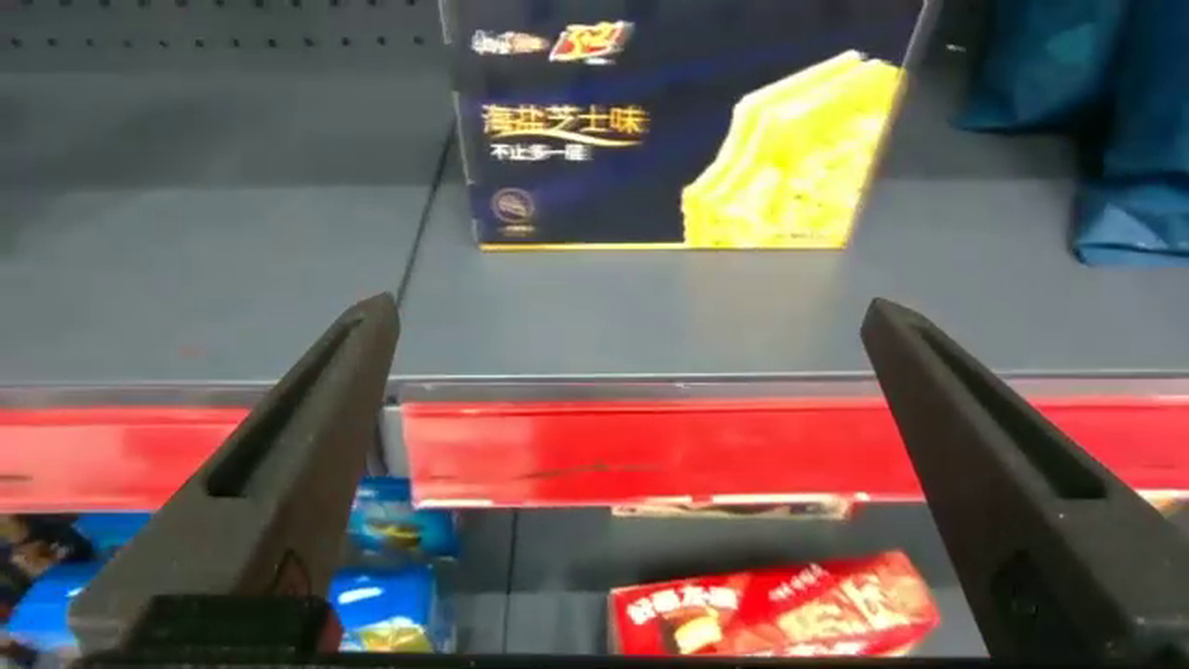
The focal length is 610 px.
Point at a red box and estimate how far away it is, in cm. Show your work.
Position in the image: (781, 604)
Endpoints: (612, 640), (934, 597)
Size in the image = sqrt((934 - 612)^2 + (640 - 597)^2) = 325 px
Actual size ≈ 26.0 cm
Distance from the camera = focal length * actual size / size in the image = 610 * 26.0 / 325 = 48.8 cm
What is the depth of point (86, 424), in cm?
21.4
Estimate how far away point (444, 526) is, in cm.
58.2
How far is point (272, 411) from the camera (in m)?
0.087
